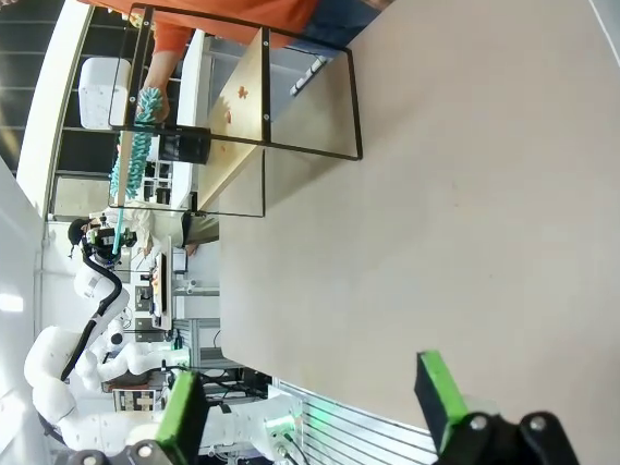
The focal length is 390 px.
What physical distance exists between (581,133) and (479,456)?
0.315 m

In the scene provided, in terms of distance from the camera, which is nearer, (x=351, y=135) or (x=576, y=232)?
(x=576, y=232)

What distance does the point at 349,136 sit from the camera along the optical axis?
620 millimetres

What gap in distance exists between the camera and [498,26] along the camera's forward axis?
0.356 m

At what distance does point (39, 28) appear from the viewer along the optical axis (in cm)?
461.5

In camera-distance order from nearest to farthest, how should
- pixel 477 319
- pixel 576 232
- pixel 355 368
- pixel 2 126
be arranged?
1. pixel 576 232
2. pixel 477 319
3. pixel 355 368
4. pixel 2 126

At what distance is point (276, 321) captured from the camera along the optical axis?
839 millimetres

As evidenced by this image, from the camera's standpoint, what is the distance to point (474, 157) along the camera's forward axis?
1.293ft

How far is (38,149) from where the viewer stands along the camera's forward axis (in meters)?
4.651

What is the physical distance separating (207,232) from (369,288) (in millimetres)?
2326

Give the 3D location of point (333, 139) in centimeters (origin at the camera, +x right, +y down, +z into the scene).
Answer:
(4.2, -15.9, 66.0)

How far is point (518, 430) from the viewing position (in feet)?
0.284

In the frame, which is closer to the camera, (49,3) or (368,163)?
(368,163)

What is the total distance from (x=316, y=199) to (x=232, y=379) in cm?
229.2

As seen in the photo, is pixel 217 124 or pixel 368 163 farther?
pixel 217 124

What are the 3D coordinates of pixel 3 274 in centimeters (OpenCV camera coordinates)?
(-341.7, 43.6, 340.4)

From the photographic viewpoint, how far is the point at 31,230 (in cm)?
448.8

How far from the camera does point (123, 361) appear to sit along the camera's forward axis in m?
2.102

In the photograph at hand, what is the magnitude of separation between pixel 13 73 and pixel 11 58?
0.291 m

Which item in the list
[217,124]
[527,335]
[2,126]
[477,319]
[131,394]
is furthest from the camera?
[2,126]

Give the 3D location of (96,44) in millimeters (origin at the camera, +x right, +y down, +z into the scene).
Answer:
(-3337, -3030, 5047)

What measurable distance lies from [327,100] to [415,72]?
0.236 m

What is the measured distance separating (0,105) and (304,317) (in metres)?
6.305
